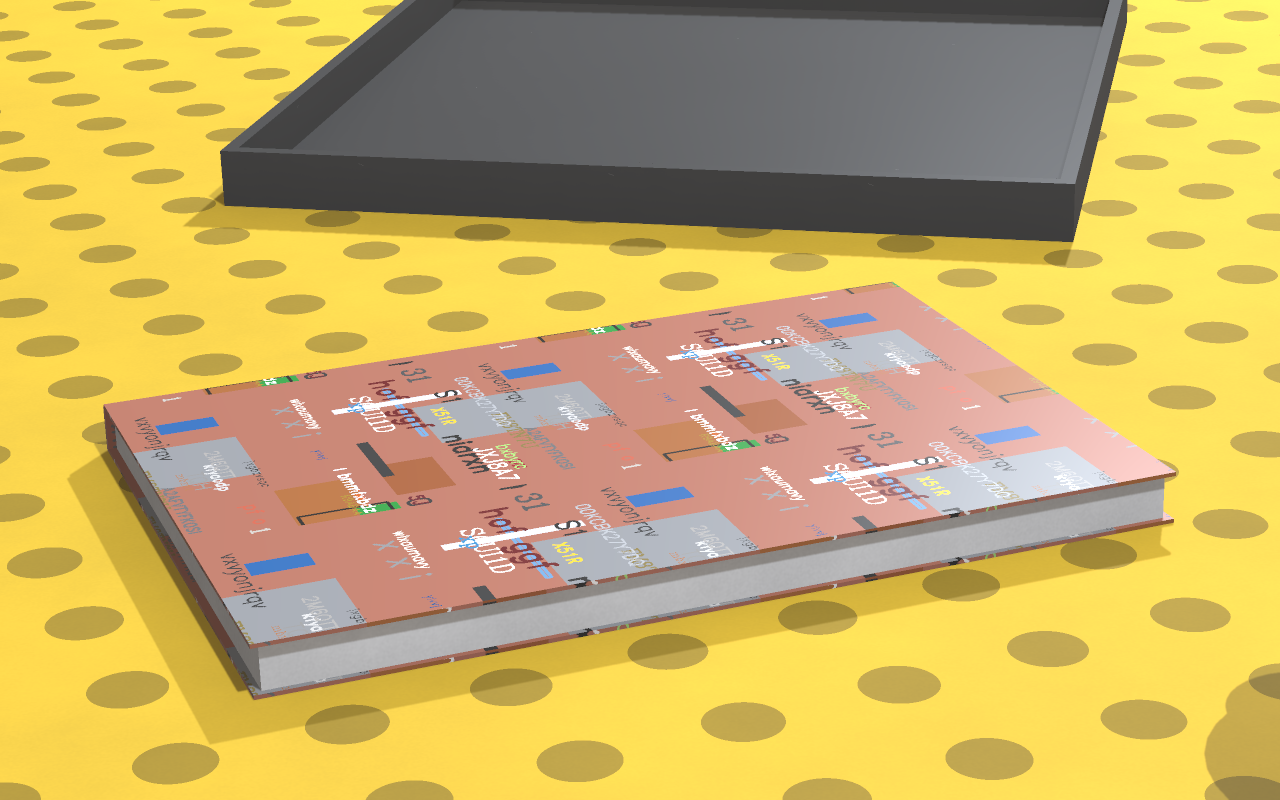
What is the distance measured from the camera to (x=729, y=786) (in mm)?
553

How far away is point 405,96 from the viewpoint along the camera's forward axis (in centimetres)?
101.3

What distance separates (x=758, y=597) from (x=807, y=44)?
1.550 feet

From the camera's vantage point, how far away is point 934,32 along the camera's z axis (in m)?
1.079

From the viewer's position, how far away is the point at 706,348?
742 mm

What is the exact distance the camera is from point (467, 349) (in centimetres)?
74.5

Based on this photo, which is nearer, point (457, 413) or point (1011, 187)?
point (457, 413)

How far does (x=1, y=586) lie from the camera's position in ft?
2.122

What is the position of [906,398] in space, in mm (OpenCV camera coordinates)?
(65, 0, 705)

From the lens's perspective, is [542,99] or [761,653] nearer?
[761,653]

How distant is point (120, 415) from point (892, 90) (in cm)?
38.3

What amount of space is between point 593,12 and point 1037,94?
0.205 meters

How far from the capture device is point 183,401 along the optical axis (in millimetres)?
716

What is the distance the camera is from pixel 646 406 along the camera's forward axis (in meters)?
0.705

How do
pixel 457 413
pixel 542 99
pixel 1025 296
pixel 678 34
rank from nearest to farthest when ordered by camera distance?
pixel 457 413 < pixel 1025 296 < pixel 542 99 < pixel 678 34

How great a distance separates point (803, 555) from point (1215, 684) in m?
0.095

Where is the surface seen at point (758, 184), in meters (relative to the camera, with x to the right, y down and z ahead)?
(0.036, -0.065, 0.868)
